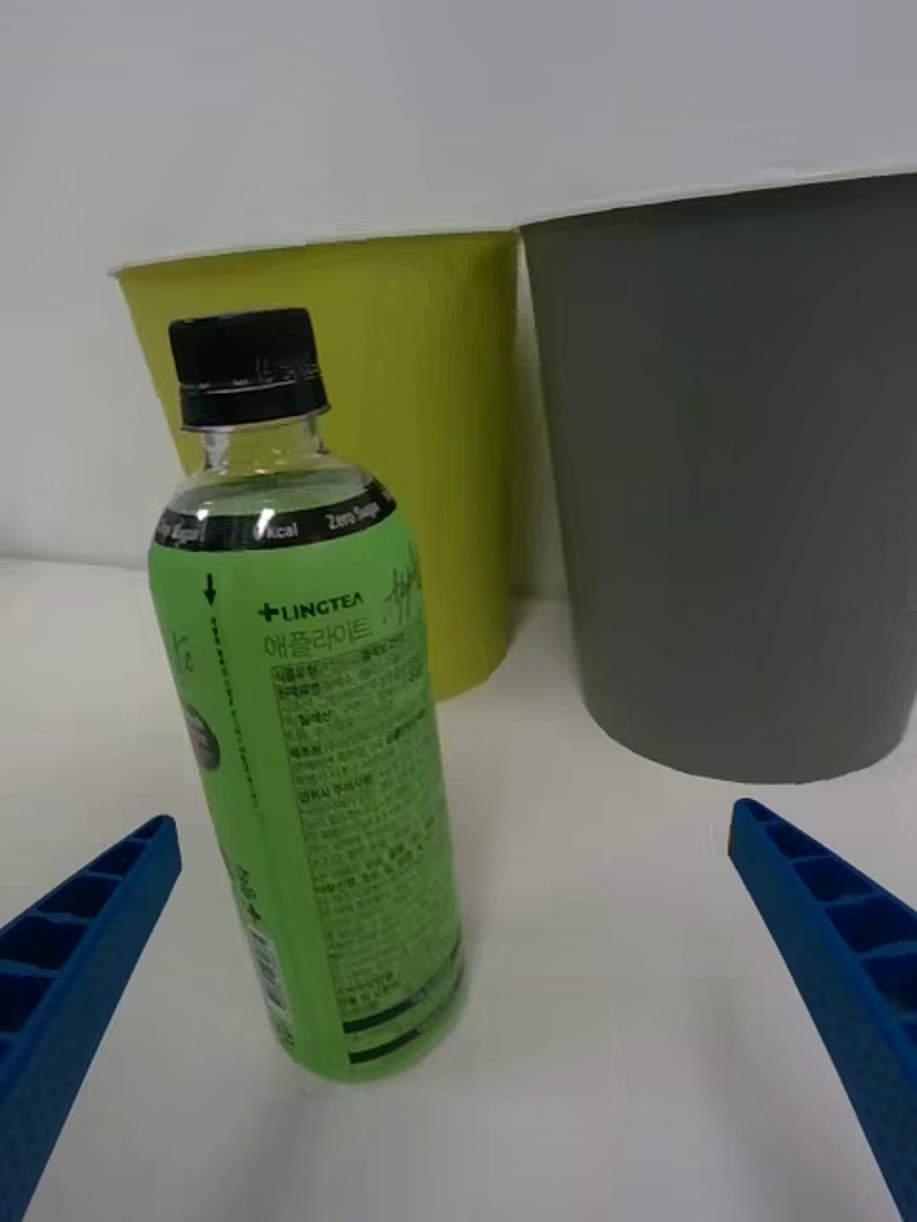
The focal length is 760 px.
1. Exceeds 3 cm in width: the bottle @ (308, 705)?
Yes
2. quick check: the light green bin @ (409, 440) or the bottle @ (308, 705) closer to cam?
bottle
